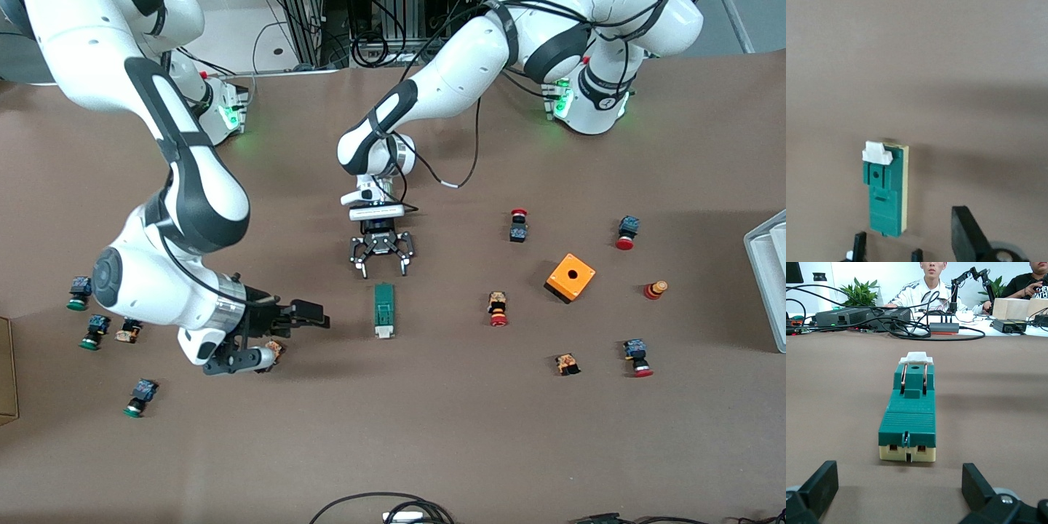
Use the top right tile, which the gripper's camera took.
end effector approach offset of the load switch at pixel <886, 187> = 0.216 m
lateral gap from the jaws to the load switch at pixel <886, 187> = right by 0.020 m
